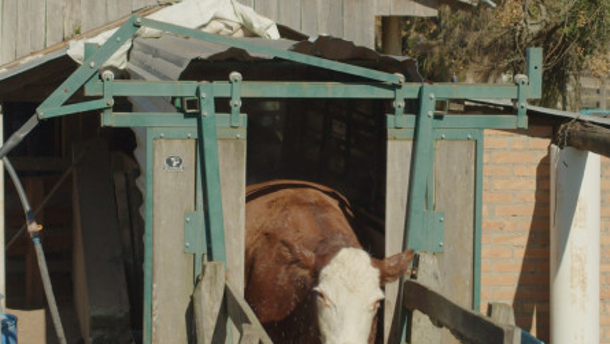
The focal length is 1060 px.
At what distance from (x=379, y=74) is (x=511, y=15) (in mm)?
9378

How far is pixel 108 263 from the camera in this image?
349 inches

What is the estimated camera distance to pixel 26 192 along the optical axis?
36.1 ft

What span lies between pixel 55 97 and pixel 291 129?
4.17 metres

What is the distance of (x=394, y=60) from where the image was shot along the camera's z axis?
5.86 m

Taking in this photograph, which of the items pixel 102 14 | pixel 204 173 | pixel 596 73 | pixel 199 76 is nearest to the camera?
pixel 204 173

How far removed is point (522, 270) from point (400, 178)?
3270mm

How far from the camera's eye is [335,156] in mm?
8601

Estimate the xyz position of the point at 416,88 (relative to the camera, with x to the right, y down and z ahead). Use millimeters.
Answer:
(584, -440, 5574)

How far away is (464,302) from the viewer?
18.7ft

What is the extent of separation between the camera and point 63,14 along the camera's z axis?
1026 centimetres

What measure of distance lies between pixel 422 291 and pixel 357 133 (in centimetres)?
277

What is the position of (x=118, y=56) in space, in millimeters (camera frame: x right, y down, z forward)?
(-1395, -862, 7872)

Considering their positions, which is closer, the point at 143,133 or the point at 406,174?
the point at 406,174

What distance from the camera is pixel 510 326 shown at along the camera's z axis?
4.18 meters

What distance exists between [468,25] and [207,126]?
41.3 feet

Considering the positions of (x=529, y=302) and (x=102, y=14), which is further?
(x=102, y=14)

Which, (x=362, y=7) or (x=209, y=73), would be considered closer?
(x=209, y=73)

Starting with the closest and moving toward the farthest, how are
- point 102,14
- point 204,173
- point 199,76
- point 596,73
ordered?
point 204,173
point 199,76
point 102,14
point 596,73

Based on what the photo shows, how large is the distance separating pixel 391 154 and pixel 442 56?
12.4m

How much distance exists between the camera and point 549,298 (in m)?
8.51

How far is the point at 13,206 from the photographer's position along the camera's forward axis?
37.7ft

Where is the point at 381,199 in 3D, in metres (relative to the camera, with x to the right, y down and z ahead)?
(0.55, 0.20, 7.59)
